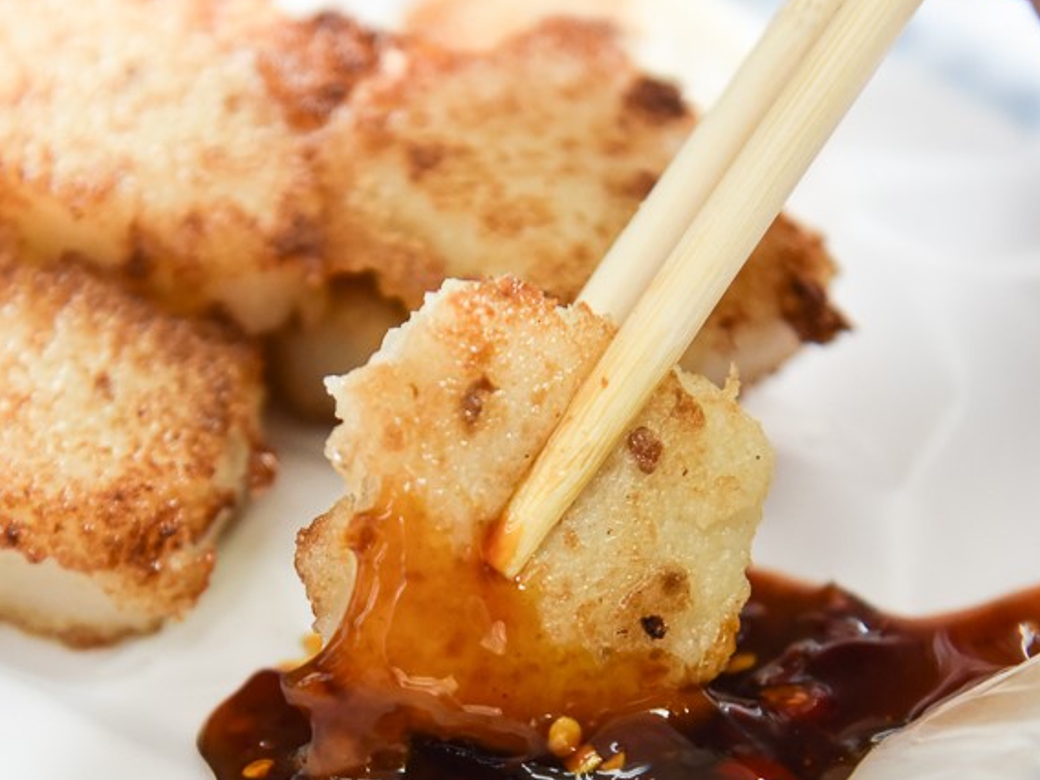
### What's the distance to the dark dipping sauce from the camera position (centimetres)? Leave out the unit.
21.6

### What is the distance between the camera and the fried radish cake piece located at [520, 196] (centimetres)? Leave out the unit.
24.7

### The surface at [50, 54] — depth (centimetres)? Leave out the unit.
25.4

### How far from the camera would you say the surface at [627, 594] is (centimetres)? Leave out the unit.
21.5

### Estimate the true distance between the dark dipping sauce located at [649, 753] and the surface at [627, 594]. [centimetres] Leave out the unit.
1.4

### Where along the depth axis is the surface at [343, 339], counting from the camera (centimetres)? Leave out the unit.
25.0

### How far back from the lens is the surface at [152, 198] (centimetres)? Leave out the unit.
24.4

